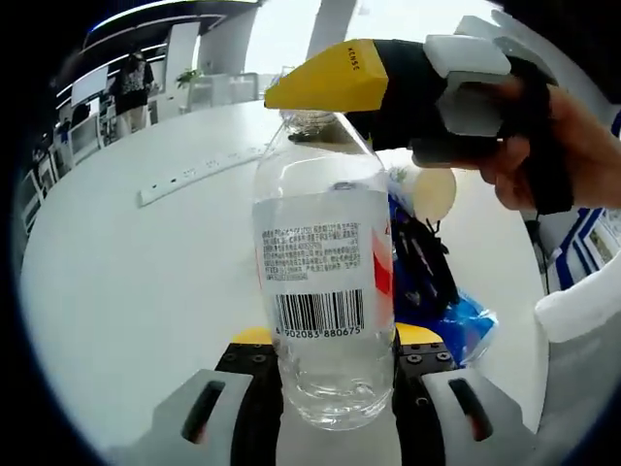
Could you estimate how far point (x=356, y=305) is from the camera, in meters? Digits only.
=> 0.072
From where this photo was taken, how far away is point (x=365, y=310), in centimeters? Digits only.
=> 7.3
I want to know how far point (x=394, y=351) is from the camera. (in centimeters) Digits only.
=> 8.3
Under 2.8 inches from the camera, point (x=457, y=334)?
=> no
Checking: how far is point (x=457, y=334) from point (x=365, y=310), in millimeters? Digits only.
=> 123
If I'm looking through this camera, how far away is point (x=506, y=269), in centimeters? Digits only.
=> 24.0
